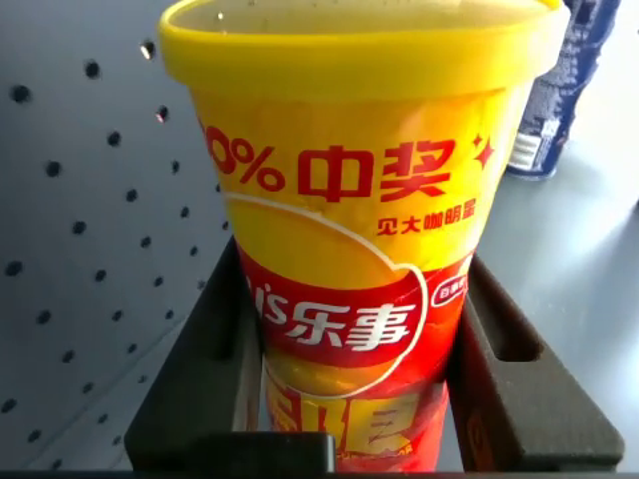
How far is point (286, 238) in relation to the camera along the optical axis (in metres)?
0.076

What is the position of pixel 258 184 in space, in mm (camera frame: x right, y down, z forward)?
(-10, -9, 73)

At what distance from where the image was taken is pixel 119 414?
21.5 centimetres

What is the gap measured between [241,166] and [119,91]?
0.355 ft

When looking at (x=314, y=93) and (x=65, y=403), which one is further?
(x=65, y=403)

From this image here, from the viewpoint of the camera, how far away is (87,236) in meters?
0.163

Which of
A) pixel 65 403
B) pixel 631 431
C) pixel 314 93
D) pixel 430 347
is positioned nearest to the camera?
pixel 314 93

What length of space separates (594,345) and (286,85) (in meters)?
0.300

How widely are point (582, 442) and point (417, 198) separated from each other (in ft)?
0.147

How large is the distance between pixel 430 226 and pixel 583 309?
29.0 centimetres

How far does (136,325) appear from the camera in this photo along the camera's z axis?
20.2 cm

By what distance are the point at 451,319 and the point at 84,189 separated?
13.4 centimetres

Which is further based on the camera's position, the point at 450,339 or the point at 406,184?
the point at 450,339

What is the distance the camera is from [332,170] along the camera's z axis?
0.067 m

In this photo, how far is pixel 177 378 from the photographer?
77 millimetres

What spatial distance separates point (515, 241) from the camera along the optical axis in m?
0.365

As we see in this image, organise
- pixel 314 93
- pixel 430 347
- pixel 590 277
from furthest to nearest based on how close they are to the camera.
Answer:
pixel 590 277 > pixel 430 347 > pixel 314 93

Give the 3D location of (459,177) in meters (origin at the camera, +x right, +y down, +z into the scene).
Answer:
(0.022, -0.010, 0.070)

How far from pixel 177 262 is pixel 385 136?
0.561 ft

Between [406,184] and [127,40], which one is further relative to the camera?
[127,40]

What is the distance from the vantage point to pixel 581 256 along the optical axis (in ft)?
1.149

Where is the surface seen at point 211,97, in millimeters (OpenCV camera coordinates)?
(-17, -22, 68)

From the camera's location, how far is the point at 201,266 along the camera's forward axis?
0.755 feet
